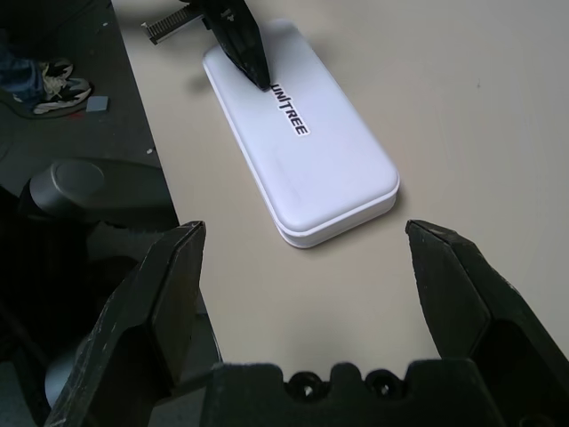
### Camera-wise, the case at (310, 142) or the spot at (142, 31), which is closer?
The case at (310, 142)

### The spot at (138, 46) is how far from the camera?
~35.0 cm

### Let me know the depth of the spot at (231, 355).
~21.3 cm

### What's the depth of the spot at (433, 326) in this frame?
~10.1 cm

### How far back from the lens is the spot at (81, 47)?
~150.3 cm

